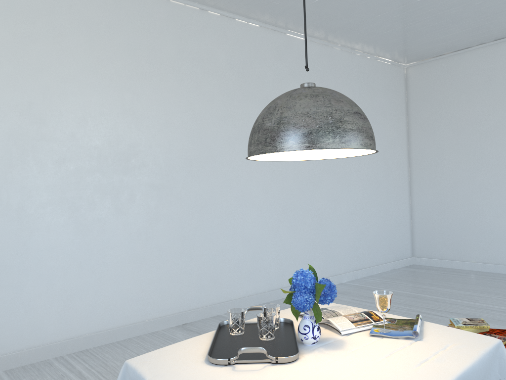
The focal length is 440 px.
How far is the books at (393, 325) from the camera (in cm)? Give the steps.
Edges: (373, 326), (420, 325)
Actual size ≈ 24.3 cm
Apparent size = √((420 − 373)² + (326 − 325)²) = 47 px
Distance = focal length × actual size / apparent size = 440 × 24.3 / 47 = 227.5 cm
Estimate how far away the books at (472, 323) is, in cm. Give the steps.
Edges: (449, 324), (489, 325)
Actual size ≈ 23.7 cm
Apparent size = √((489 − 449)² + (325 − 324)²) = 40 px
Distance = focal length × actual size / apparent size = 440 × 23.7 / 40 = 260.7 cm
